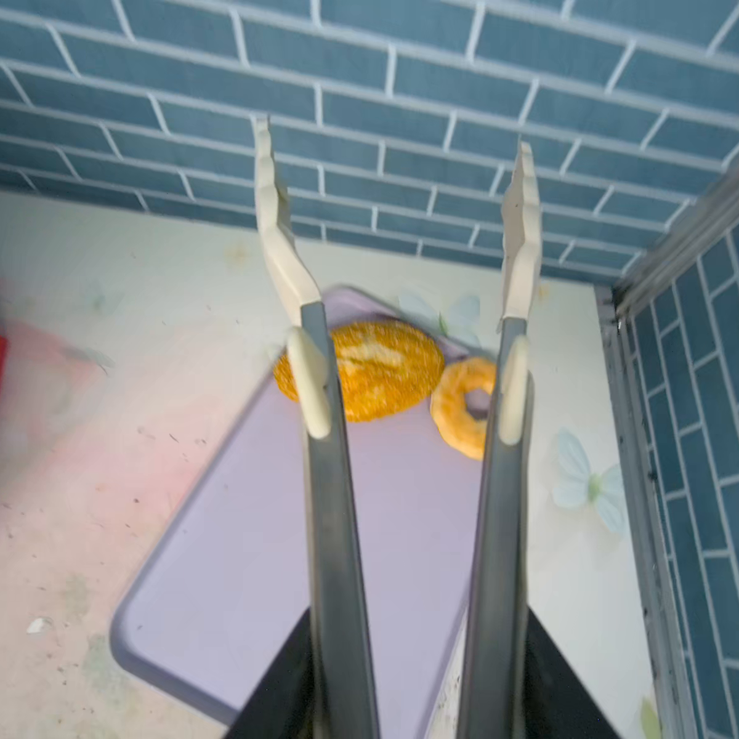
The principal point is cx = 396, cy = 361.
1. Where does the sesame-speckled golden oval loaf lie, in centimetres, relative to the point between the gripper's closed fingertips? Use camera axes x right, y down, z forward.
(-1.8, -7.4, 31.0)
2. Relative to the camera, what is the 3D location of the grainy golden pastry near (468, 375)? Give three values in centimetres along the axes x right, y down, z forward.
(6.2, -1.1, 44.6)
